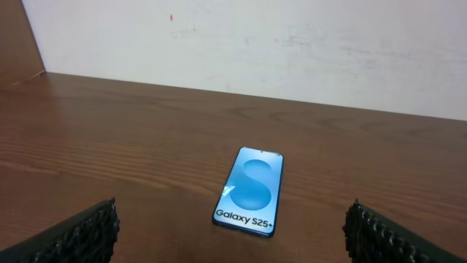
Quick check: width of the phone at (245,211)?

0.07 meters, roughly.

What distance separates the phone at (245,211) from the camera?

0.29 meters from the camera.

